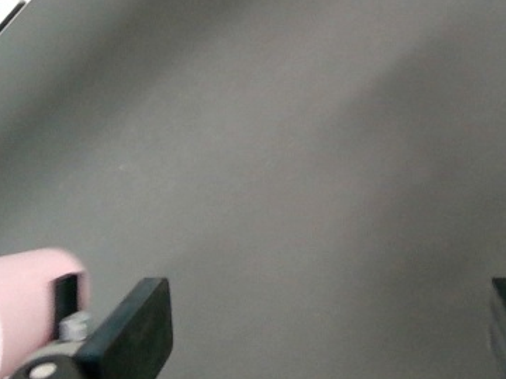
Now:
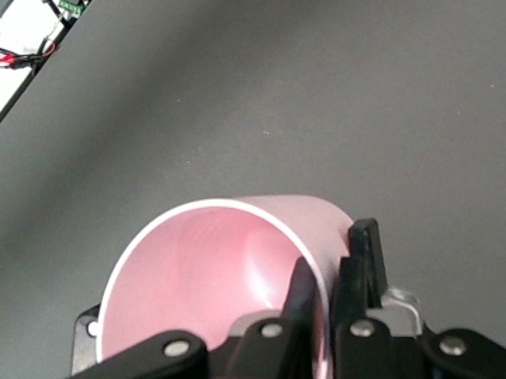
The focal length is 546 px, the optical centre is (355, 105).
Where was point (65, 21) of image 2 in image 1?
out of view
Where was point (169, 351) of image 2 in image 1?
on the gripper
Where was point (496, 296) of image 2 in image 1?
[294, 304]
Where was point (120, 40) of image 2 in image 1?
[6, 84]
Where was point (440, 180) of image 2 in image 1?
[253, 213]
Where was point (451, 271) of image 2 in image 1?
[261, 283]
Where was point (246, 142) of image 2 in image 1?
[106, 173]
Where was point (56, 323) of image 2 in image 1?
out of view
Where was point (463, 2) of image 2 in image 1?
[270, 79]
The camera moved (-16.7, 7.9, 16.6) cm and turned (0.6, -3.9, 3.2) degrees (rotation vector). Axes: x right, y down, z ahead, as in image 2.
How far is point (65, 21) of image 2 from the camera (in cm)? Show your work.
Same point in image 1: out of view, so can't triangulate
Depth ≈ 62.9 cm
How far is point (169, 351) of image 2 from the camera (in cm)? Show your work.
Same point in image 1: it moves with the camera, so can't triangulate
Depth ≈ 11.0 cm
